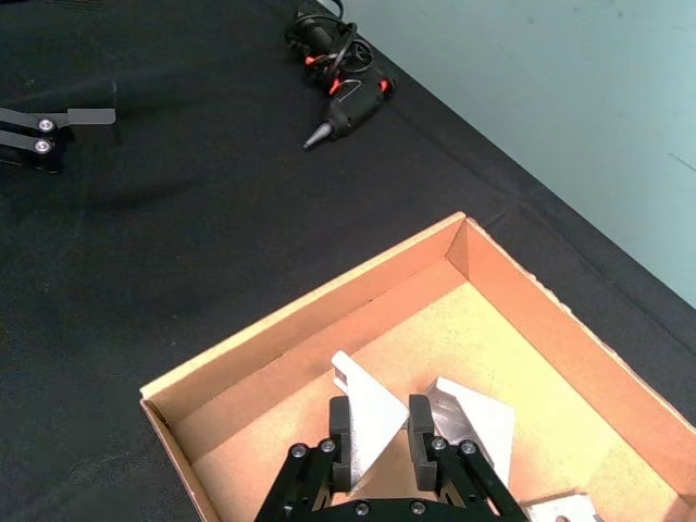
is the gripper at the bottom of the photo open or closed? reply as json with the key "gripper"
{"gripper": "open"}

what is distance of the angle iron at (369, 411) to the camera
A rough figure will do. Say it as you would aloud.
six inches

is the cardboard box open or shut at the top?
the cardboard box is open at the top.

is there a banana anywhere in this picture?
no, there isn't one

